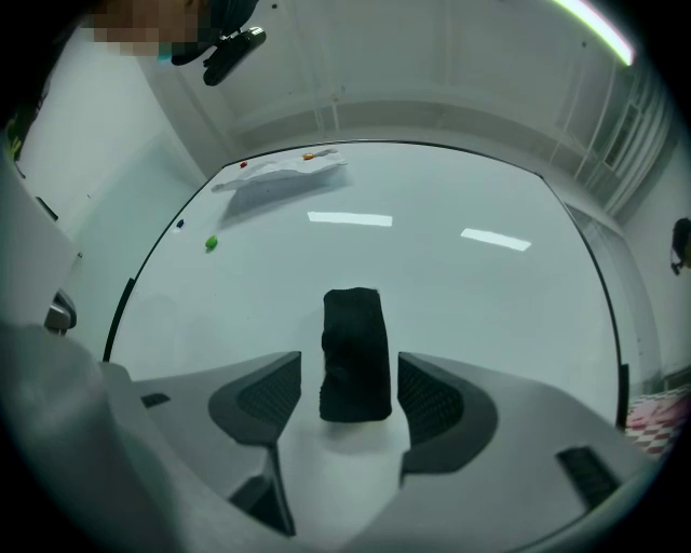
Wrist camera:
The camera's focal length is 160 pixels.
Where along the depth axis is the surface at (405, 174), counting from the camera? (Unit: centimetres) About 29.0 centimetres.
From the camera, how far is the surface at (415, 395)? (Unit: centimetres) Depth: 7.0 centimetres.
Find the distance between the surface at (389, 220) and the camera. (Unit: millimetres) 230 millimetres.
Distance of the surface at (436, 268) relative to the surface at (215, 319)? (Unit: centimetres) I'd say 30.2 centimetres.
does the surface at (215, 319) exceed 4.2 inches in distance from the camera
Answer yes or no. yes
